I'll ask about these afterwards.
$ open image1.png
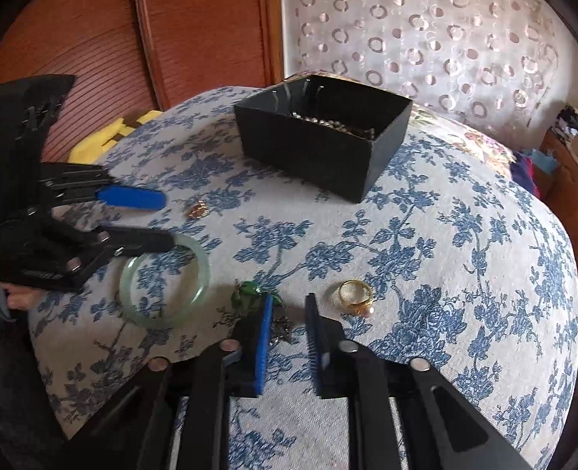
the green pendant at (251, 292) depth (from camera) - 130 millimetres
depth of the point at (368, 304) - 118 millimetres
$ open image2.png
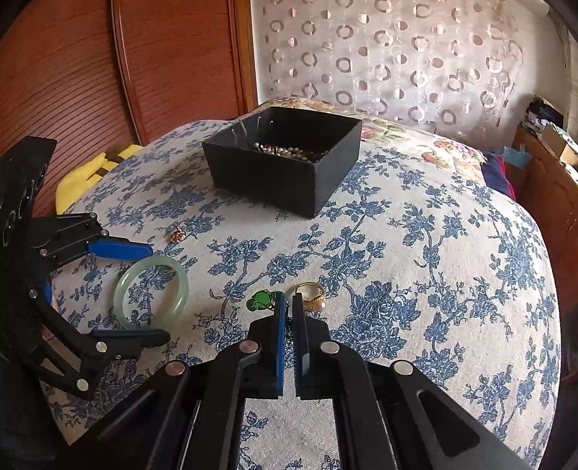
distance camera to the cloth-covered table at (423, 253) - 177 millimetres
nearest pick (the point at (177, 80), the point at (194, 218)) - the point at (194, 218)
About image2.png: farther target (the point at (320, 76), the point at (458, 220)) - the point at (320, 76)
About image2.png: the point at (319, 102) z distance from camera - 1326 millimetres
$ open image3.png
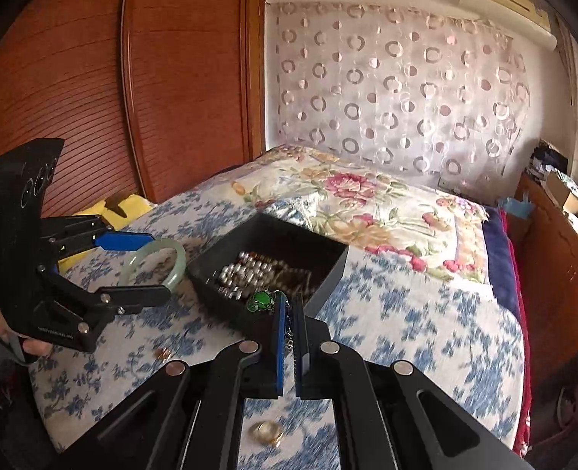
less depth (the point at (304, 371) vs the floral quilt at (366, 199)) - the point at (304, 371)
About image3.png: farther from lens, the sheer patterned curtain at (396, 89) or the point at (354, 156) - the point at (354, 156)
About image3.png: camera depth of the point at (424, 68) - 1243 millimetres
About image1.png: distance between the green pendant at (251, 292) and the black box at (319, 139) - 111 millimetres
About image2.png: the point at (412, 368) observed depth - 62 millimetres
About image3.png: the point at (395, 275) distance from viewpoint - 287 millimetres
